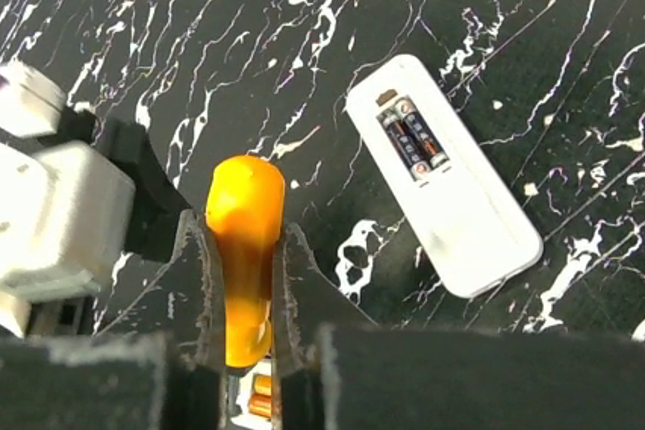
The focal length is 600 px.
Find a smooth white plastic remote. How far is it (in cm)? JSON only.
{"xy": [479, 239], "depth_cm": 27.7}
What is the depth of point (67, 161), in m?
0.180
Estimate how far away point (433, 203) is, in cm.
29.3
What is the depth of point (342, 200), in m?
0.344
